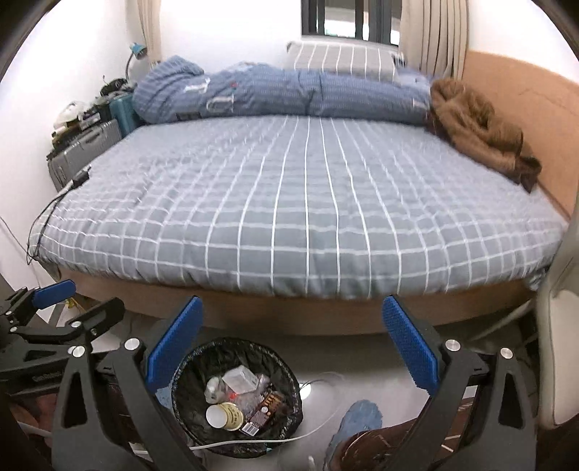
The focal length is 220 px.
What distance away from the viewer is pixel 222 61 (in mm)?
1064

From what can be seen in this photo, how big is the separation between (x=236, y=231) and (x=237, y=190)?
12.9 centimetres

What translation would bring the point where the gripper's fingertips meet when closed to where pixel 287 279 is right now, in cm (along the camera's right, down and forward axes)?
(-1.2, 2.3, 17.5)

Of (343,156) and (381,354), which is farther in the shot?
(381,354)

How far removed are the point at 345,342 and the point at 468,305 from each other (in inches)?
16.74

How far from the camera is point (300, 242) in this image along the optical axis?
12.36 inches

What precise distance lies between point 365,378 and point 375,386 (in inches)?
1.77

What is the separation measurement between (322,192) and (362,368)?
57.6cm

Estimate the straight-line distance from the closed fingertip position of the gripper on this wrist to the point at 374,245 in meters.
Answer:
0.22

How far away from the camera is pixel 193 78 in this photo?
898mm

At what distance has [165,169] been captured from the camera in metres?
0.50

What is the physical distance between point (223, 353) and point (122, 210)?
402mm

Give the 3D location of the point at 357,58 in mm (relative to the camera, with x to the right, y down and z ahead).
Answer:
(327, -927, 861)

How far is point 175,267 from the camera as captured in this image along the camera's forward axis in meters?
0.31

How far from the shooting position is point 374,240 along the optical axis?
31.9 cm

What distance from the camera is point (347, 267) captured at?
304 millimetres

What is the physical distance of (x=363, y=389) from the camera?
0.56m

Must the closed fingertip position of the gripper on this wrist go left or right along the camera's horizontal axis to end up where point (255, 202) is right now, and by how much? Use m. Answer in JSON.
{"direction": "left", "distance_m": 0.068}

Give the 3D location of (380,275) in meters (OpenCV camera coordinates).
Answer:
(0.124, 0.057, 0.303)

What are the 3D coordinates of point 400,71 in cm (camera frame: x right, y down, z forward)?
(59.6, -92.5, 89.5)

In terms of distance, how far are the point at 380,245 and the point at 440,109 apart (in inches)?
34.06

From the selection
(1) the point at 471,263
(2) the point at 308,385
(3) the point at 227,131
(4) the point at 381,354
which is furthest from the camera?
(3) the point at 227,131

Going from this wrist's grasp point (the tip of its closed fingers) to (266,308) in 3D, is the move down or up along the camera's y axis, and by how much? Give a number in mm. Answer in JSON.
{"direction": "down", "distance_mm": 93}

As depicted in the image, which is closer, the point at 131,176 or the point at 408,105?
the point at 131,176

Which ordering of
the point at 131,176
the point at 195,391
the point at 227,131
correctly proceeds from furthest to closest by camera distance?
the point at 227,131
the point at 131,176
the point at 195,391

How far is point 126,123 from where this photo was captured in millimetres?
895
